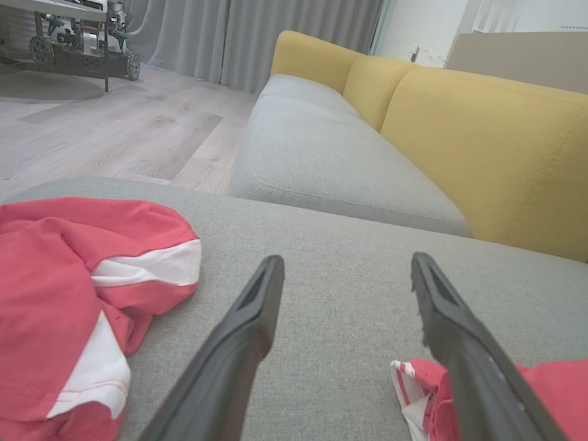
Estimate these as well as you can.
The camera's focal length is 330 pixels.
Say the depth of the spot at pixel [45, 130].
144.4 centimeters.
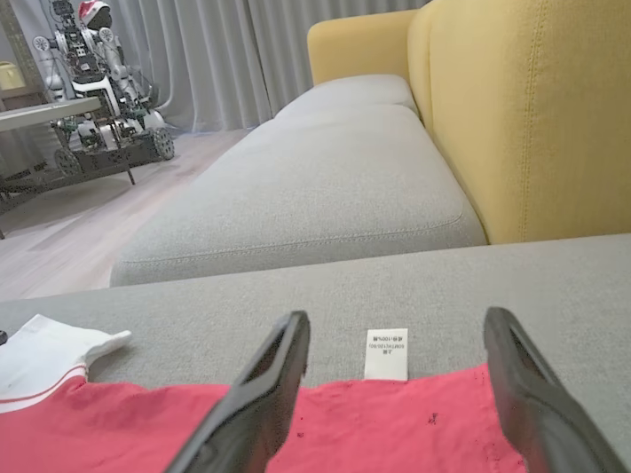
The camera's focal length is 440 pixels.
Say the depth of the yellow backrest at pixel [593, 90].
44.1 centimeters.
